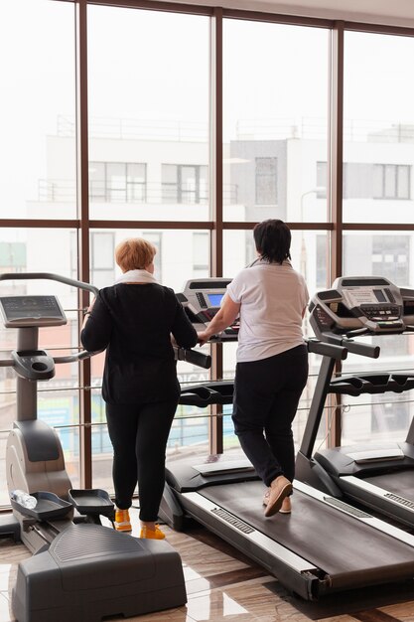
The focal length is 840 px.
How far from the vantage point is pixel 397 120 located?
6230 millimetres

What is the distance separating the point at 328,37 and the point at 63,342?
2.89m

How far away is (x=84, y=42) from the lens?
17.5 feet

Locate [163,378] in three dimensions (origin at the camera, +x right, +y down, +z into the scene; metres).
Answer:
(-0.22, 0.33, 4.15)

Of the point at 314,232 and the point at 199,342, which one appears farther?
the point at 314,232

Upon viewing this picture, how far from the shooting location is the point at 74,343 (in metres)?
5.53

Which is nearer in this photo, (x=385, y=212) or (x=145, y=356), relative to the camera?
(x=145, y=356)

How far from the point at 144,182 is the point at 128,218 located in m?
0.26

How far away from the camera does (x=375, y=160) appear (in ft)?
20.4

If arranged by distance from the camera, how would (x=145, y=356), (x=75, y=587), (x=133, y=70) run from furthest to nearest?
(x=133, y=70) > (x=145, y=356) > (x=75, y=587)

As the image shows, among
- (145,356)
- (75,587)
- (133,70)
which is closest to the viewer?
(75,587)

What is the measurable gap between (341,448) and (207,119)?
2398 millimetres

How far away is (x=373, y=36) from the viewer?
6168mm

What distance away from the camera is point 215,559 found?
14.3 feet

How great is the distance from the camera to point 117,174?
18.1 ft

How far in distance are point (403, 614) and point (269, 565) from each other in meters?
0.63

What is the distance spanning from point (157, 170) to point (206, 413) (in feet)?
5.72

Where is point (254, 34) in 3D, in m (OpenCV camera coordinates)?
(0.33, -1.93, 5.85)

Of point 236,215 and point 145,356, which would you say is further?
point 236,215

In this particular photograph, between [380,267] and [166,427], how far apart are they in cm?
267

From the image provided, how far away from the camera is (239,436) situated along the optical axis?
14.3 feet

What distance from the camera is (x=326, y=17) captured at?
5.92 m

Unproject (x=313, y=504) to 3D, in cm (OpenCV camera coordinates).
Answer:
(58, 105, 457)
